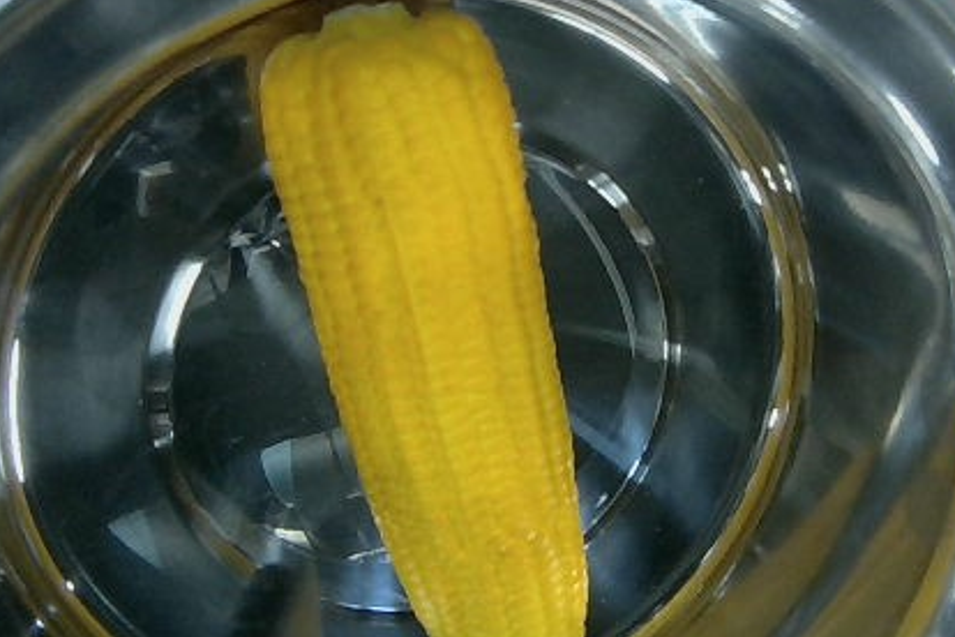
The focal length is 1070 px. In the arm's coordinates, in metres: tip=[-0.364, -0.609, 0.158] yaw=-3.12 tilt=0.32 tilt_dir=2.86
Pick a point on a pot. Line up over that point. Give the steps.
Pot: at (815, 264)
Spot straight below the gripper: (516, 422)
Error right in the picture ≈ 0.082 m
Error up in the picture ≈ 0.020 m
Picture right, in the arm's axes = (cos(yaw), sin(yaw)) = (cos(-3.12), sin(-3.12)) = (-1.000, -0.022)
Picture up, in the arm's axes = (-sin(yaw), cos(yaw)) = (0.022, -1.000)
Move = error right × picture right + error up × picture up = 0.082 × (-1.000, -0.022) + 0.020 × (0.022, -1.000) = (-0.082, -0.022) m
Target = tip + move = (-0.364, -0.609) + (-0.082, -0.022) = (-0.446, -0.631) m
Distance to move = √((-0.082)² + (-0.022)²) = 0.085 m
Lined up to begin with (within 0.02 m)? 0.085 ≥ 0.02, so no
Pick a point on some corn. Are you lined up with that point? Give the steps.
Corn: at (386, 105)
Spot straight below the gripper: (516, 422)
Error right in the picture ≈ -0.025 m
Error up in the picture ≈ 0.066 m
Picture right, in the arm's axes = (cos(yaw), sin(yaw)) = (cos(-3.12), sin(-3.12)) = (-1.000, -0.022)
Picture up, in the arm's axes = (-sin(yaw), cos(yaw)) = (0.022, -1.000)
Move = error right × picture right + error up × picture up = -0.025 × (-1.000, -0.022) + 0.066 × (0.022, -1.000) = (0.026, -0.065) m
Target = tip + move = (-0.364, -0.609) + (0.026, -0.065) = (-0.338, -0.674) m
Distance to move = √(0.026² + (-0.065)²) = 0.070 m
Lined up (within 0.02 m)? 0.070 ≥ 0.02, so no
